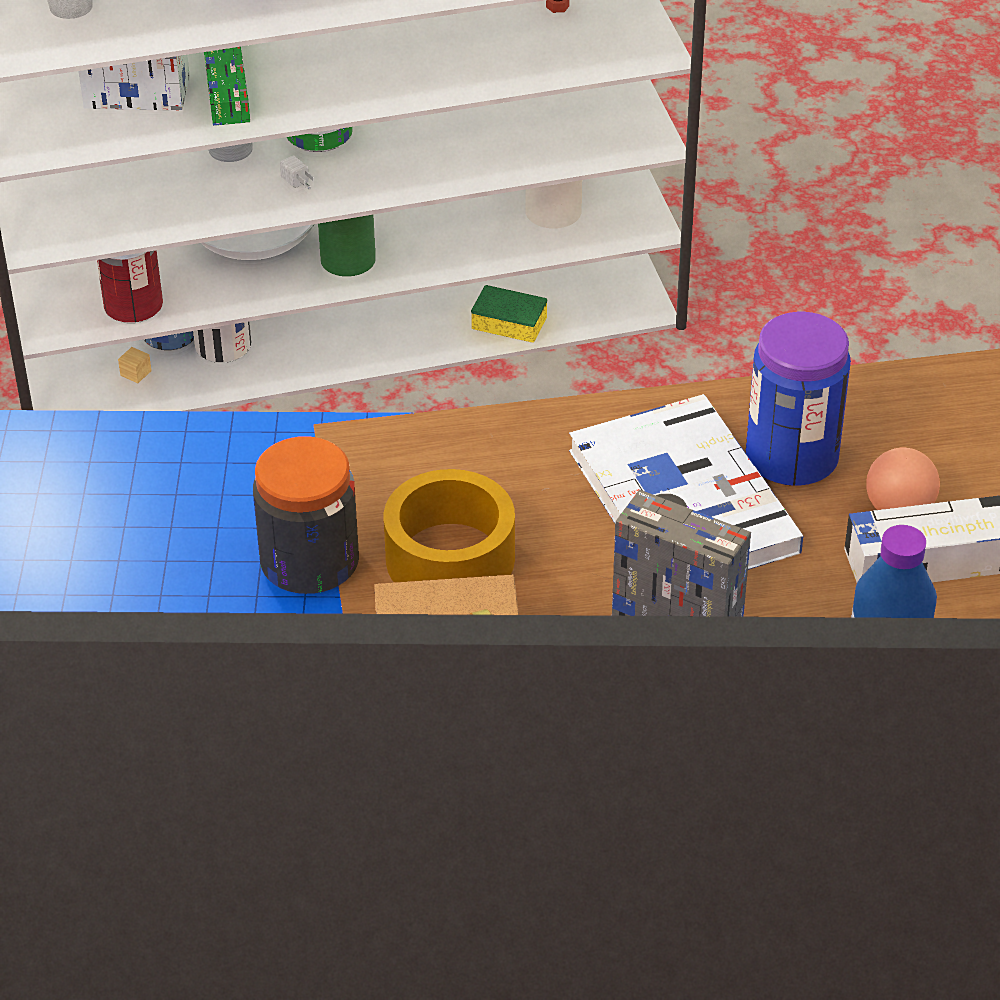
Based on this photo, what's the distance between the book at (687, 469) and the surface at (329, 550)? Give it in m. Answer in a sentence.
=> The segment joining the book at (687, 469) and the surface at (329, 550) has a length of 0.30 m.
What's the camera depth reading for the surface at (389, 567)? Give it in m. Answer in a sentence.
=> The camera sees the surface at (389, 567) at a depth of 1.94 m.
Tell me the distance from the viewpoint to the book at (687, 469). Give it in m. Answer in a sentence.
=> The depth of the book at (687, 469) is 2.00 m.
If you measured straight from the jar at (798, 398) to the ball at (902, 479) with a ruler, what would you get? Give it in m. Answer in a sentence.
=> The straight-line distance between the jar at (798, 398) and the ball at (902, 479) is 0.10 m.
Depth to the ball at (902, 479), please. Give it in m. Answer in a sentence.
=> In this image, the depth of the ball at (902, 479) is roughly 1.95 m.
